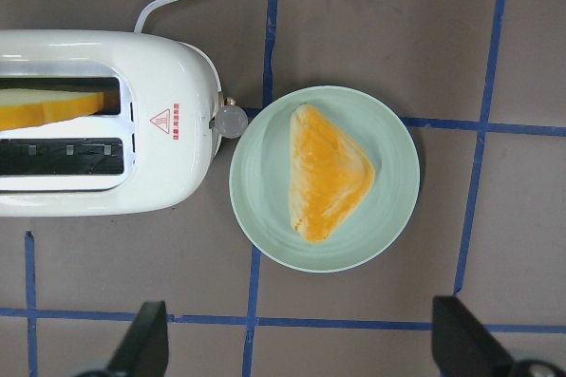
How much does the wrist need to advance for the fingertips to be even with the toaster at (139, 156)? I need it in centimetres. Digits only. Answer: 15.2
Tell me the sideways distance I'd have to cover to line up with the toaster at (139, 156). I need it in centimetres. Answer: 10.0 left
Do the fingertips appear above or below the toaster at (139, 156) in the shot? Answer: below
